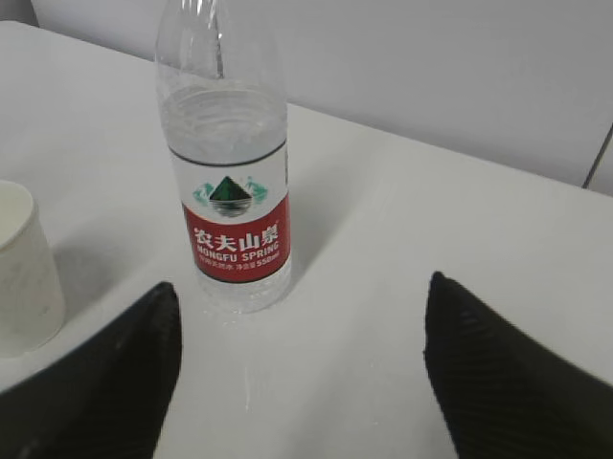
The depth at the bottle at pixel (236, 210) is 248 mm.
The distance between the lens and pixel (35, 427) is 63 mm.
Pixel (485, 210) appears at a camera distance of 393 mm.
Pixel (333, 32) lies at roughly 480 mm from the camera.
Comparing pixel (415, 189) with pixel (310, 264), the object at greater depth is pixel (415, 189).
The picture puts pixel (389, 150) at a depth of 458 mm.
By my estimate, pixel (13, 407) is 69 mm from the camera.
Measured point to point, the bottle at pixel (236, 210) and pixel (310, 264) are 113 mm apart.
